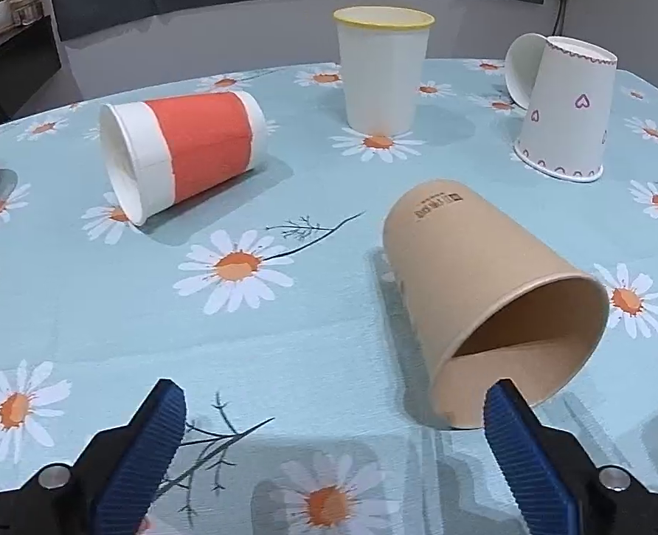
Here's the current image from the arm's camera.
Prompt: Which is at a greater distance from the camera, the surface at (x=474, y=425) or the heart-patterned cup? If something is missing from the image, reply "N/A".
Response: heart-patterned cup

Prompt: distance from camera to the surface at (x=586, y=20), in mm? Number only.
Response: 868

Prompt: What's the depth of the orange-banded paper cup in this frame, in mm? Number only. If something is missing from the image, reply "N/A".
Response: 236

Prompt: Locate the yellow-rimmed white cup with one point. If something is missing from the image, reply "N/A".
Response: (x=382, y=77)

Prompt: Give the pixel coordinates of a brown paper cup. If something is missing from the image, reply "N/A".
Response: (x=489, y=295)

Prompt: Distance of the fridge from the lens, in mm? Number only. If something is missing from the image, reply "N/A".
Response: N/A

